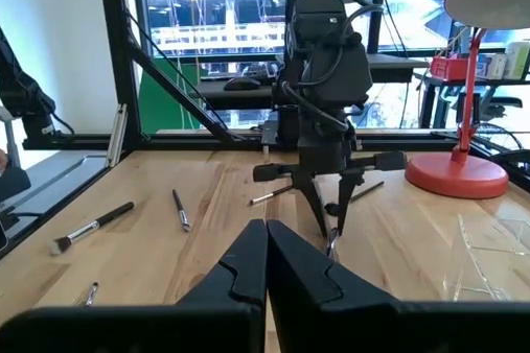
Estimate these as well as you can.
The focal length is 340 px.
Prompt: For 'the gripper does not have the dark handle seen at (124,207) on its ___ side' to be accurate in the camera view, which word goes in the blank, right or left?
Response: right

Prompt: Would the silver ferrule seen at (92,226) appear on the right or left if this photo were shown unmirrored?
Response: left

